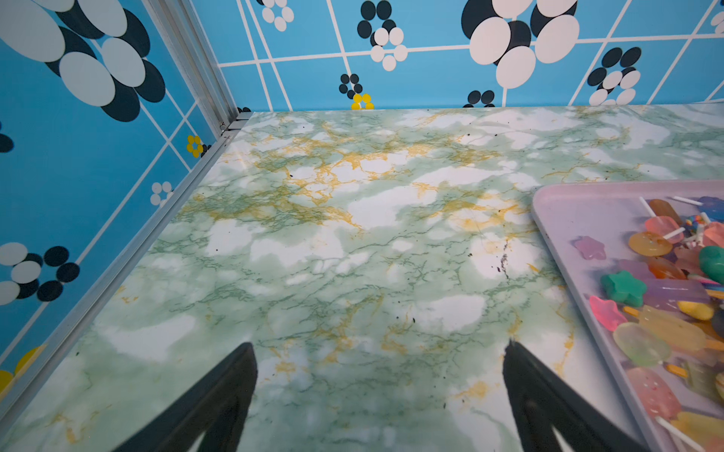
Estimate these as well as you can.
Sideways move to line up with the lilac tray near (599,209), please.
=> 21.3 centimetres to the right
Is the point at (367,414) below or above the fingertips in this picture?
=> below
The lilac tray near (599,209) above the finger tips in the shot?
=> yes
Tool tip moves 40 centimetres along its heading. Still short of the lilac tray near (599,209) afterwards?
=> no
